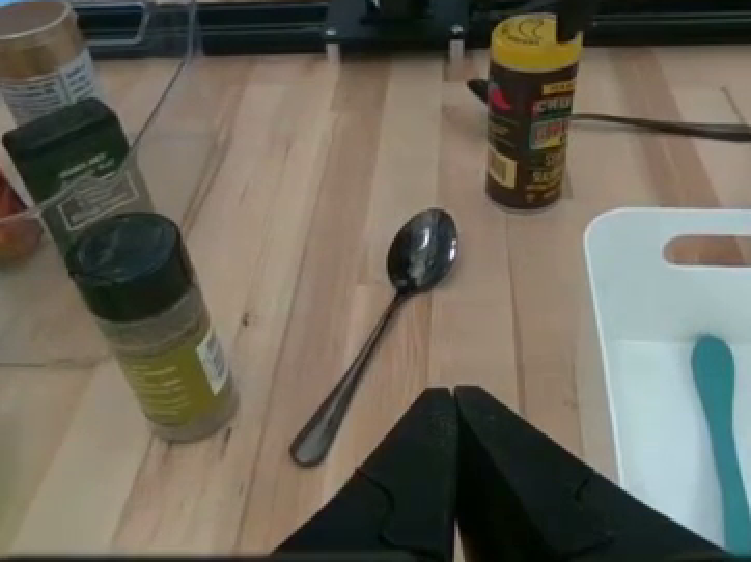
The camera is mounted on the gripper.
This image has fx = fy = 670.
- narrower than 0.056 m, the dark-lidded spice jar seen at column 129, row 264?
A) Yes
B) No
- A
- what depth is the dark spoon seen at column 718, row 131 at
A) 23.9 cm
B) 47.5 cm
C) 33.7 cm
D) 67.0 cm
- B
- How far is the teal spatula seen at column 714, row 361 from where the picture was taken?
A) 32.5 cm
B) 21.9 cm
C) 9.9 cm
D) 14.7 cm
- A
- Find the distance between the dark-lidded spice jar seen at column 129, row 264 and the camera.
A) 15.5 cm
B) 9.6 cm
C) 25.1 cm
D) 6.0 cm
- C
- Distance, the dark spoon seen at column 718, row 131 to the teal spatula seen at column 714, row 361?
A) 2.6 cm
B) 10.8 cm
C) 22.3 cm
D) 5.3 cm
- C
